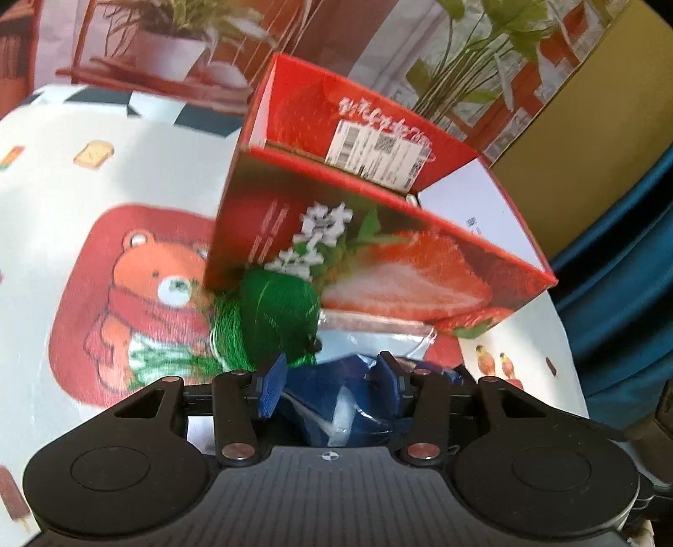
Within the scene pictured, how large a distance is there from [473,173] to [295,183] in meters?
0.311

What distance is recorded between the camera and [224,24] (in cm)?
34.3

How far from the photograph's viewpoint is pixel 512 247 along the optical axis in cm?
29.2

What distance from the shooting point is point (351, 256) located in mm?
198

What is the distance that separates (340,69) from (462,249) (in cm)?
42.0

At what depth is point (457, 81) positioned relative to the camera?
1.505 ft

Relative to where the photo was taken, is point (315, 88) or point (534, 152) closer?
point (315, 88)

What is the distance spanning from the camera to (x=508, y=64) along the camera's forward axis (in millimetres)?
416

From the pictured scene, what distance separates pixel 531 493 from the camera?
3.9 centimetres

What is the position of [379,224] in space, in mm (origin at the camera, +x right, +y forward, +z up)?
(24, 177, 32)

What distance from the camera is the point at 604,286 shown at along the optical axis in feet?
1.570

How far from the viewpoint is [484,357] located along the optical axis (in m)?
0.329

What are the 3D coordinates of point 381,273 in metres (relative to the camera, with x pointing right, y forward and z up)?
(0.031, 0.214, 0.004)

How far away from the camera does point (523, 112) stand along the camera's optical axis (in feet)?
1.635

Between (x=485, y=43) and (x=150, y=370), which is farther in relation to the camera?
(x=485, y=43)

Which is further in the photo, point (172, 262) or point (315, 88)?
point (315, 88)

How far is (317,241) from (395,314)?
11.2 centimetres

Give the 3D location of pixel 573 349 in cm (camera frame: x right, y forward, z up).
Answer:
(48.4, 49.2, -14.4)

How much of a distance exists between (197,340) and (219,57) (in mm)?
459

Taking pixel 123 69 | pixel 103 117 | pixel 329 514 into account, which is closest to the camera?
pixel 329 514

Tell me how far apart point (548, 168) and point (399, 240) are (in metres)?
0.671

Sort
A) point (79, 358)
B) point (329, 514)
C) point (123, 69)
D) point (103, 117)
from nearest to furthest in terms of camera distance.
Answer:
point (329, 514), point (79, 358), point (103, 117), point (123, 69)
